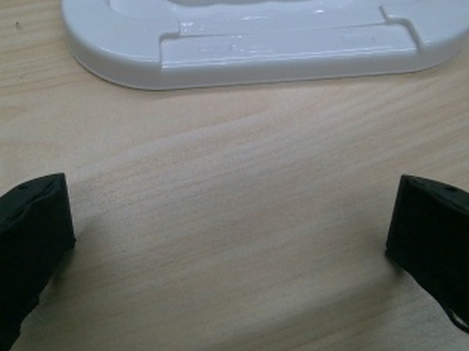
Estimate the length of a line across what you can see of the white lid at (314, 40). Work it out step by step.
True span: about 14.6 cm
Edge pixels: (69, 40), (463, 40)
Apparent span = 463 - 69 = 394 px
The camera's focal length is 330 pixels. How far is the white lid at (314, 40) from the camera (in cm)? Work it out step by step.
Distance from the camera = focal length * true span / apparent span = 330 * 14.6 / 394 = 12.2 cm
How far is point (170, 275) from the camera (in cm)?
9.3
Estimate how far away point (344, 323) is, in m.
0.087
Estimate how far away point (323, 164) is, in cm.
10.8
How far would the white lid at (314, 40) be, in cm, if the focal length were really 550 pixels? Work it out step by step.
Distance from the camera = focal length * true span / apparent span = 550 * 14.6 / 394 = 20.4 cm
